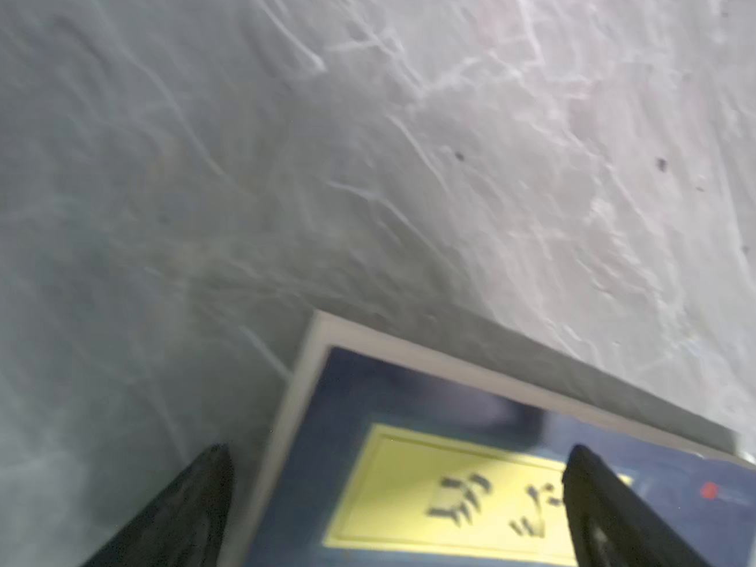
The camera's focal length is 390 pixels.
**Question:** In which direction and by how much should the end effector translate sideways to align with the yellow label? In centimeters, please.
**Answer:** The sideways correction needed to align the end effector with the yellow label is 1.0cm to the right.

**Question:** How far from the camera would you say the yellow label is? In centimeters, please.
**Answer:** Measured from the camera, the yellow label is 9.6cm away.

